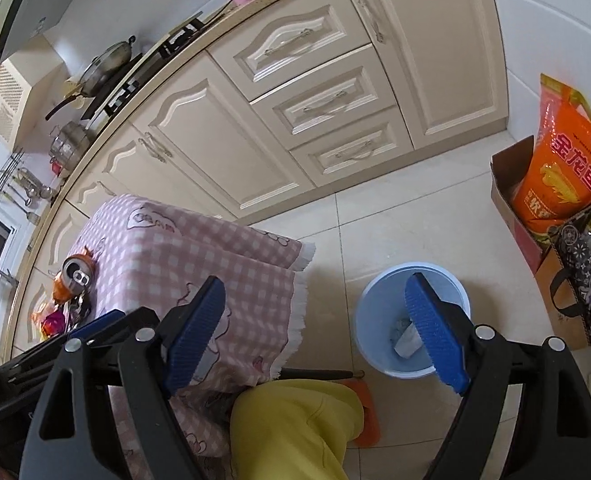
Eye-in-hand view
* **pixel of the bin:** (x=372, y=300)
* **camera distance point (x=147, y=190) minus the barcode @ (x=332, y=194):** not in this picture
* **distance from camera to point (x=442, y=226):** 81.8 cm
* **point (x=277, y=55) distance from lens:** 62.7 cm
